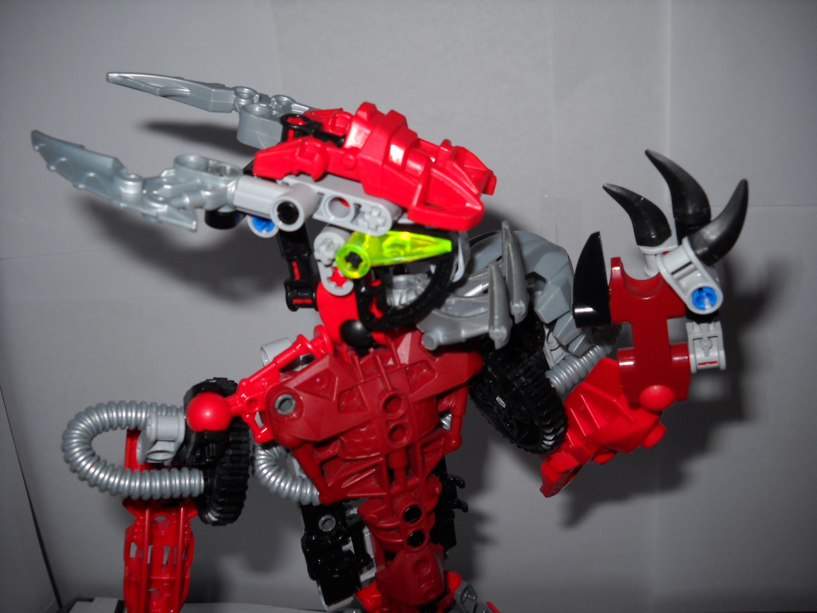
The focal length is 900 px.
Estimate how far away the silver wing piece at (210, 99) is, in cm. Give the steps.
Edges: (113, 73), (299, 113)
Real size ≈ 4.6 cm
Apparent size = √((299 − 113)² + (113 − 73)²) = 190 px
Depth = focal length × real size ÷ apparent size = 900 × 4.6 ÷ 190 = 21.8 cm
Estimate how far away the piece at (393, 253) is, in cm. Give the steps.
Edges: (338, 269), (448, 238)
Real size ≈ 2.5 cm
Apparent size = √((448 − 338)² + (269 − 238)²) = 114 px
Depth = focal length × real size ÷ apparent size = 900 × 2.5 ÷ 114 = 19.7 cm
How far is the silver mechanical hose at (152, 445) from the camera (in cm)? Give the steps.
Edges: (70, 470), (200, 470)
Real size ≈ 3.1 cm
Apparent size = 200 − 70 = 130 px
Depth = focal length × real size ÷ apparent size = 900 × 3.1 ÷ 130 = 21.5 cm
